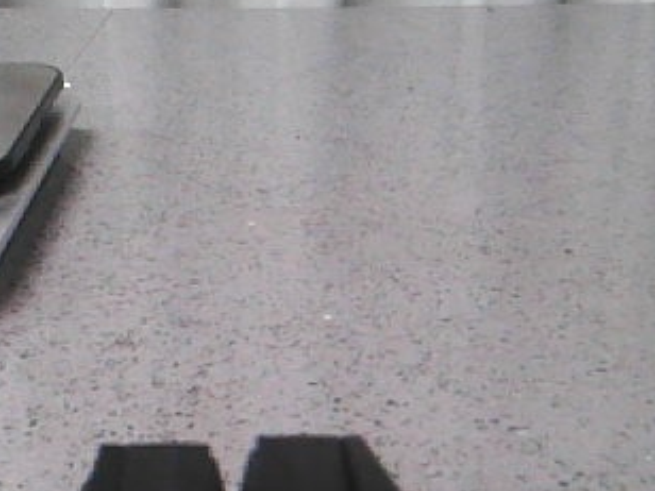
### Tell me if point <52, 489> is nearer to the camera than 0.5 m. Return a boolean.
true

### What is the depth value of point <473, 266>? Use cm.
38.6 cm

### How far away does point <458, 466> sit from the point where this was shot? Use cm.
27.9 cm

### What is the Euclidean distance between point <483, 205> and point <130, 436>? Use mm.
207 mm

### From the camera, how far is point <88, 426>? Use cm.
28.8 cm

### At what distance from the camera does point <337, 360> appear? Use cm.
32.5 cm

